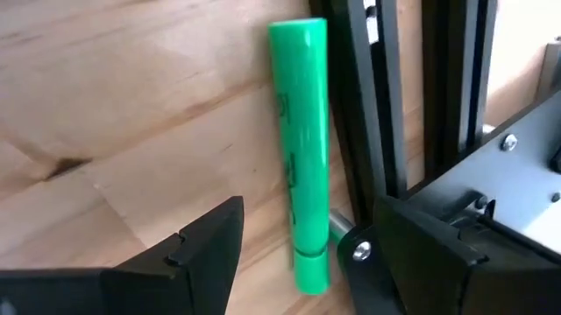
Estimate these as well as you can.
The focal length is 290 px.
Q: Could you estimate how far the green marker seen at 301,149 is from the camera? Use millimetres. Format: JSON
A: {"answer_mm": 103}
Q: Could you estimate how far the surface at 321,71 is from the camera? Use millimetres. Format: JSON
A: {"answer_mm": 92}
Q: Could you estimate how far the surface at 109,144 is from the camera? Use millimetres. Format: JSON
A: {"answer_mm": 85}
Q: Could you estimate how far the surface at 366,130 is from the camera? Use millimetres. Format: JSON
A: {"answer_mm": 112}
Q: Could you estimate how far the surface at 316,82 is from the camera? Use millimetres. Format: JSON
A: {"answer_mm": 92}
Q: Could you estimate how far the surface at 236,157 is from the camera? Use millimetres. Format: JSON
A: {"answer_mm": 108}
